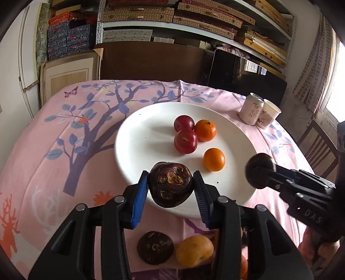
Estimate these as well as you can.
If I'm looking through this camera, how far away is the white plate located at 138,138, in mm? Return JSON.
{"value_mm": 235}
What is the depth value of the yellow fruit located at 194,251, in mm? Return JSON.
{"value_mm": 97}
is point 163,154 nearer to camera compared to point 159,253
Return JSON.
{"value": false}
Farther one, point 280,109 or point 147,215? Return JSON.
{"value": "point 280,109"}
Camera-to-point 185,182 range, in mm? Return JSON.
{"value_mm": 107}
Could you figure out which of point 228,46 and point 265,176 is farther away? Return JSON.
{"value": "point 228,46"}
Taking depth into account, what's the distance between the white plate located at 138,138 and the yellow fruit located at 194,251, in mm? Return JSON.
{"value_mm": 198}
How far is it from point 185,182 over to point 280,109, in mm? Return JSON.
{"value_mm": 1682}
